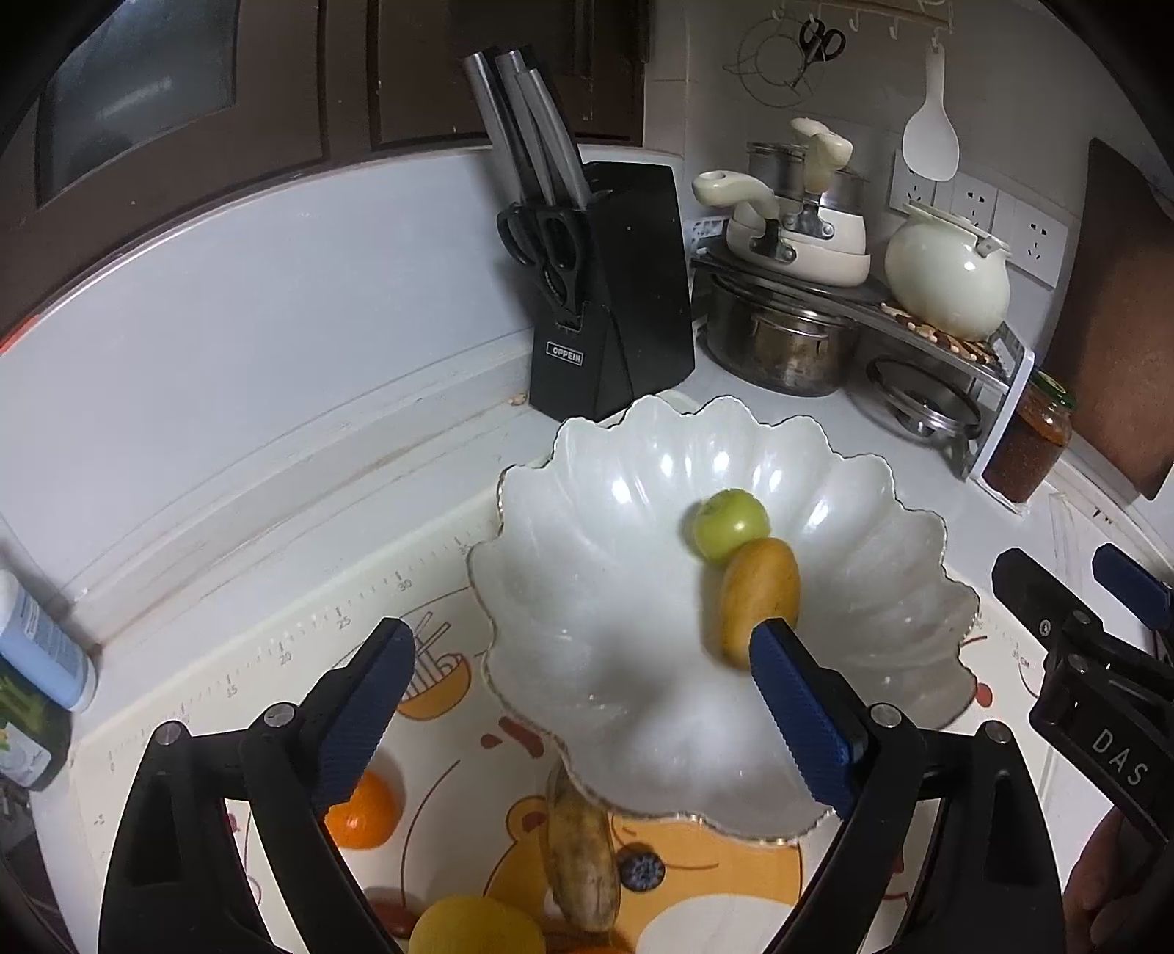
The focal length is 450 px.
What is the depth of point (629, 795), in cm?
13.9
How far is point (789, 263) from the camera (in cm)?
38.4
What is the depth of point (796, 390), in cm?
46.4
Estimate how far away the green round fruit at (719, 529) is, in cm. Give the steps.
Physical size: about 5.2 cm
Edge pixels: (692, 546), (761, 503)
Size in pixels = sqrt((761 - 692)^2 + (546 - 503)^2) = 81 px
Distance from the camera = focal length * physical size / size in pixels = 450 * 5.2 / 81 = 28.9 cm
